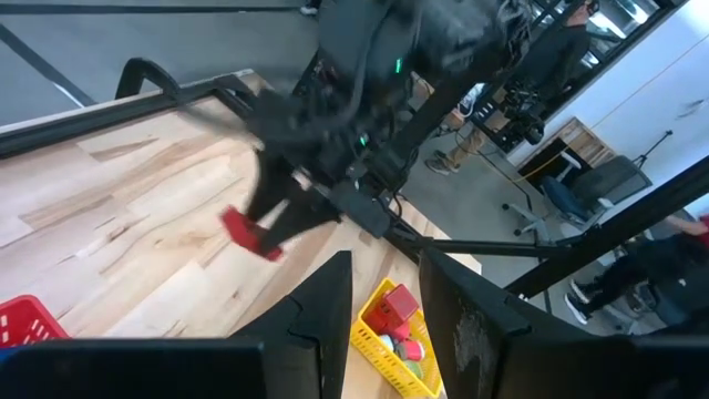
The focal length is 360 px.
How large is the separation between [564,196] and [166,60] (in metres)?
3.613

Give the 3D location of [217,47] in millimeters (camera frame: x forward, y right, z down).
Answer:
(2637, -1033, -1155)

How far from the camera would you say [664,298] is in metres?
3.225

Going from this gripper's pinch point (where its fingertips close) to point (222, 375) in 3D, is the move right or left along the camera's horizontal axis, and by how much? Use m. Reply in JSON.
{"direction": "left", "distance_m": 0.023}

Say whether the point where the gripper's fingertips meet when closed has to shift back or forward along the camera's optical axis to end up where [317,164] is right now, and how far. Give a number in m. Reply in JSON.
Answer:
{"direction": "forward", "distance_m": 0.213}

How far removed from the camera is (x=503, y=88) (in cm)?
259.9

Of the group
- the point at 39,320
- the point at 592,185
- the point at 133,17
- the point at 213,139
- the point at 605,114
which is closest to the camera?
the point at 39,320

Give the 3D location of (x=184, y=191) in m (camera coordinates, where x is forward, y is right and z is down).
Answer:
(0.533, -0.258, -0.018)

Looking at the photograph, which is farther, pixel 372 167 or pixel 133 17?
pixel 133 17

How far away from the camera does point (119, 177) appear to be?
0.482m

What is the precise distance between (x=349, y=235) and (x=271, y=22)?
356.1 centimetres

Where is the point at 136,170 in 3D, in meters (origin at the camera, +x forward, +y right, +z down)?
(0.506, -0.314, -0.047)

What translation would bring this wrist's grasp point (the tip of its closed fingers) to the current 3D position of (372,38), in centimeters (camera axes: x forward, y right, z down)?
(15.3, 0.1, -14.0)

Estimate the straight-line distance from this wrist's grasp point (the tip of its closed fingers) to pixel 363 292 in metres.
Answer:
0.523

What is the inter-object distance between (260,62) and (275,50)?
41.7 centimetres

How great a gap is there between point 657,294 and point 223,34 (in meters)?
4.412

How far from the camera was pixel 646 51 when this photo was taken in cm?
368.7

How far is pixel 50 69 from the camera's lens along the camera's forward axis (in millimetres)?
1624

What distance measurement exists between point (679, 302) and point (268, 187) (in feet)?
13.730

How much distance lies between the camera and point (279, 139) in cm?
29.0

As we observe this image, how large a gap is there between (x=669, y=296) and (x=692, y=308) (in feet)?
0.573

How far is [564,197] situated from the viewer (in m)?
3.561

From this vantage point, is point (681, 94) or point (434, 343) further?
point (681, 94)

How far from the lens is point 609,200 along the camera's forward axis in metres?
3.448

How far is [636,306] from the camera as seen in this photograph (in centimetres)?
344.0

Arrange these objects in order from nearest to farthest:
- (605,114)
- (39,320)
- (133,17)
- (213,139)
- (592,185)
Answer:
(39,320), (213,139), (133,17), (592,185), (605,114)

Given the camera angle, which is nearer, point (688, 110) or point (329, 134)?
point (329, 134)
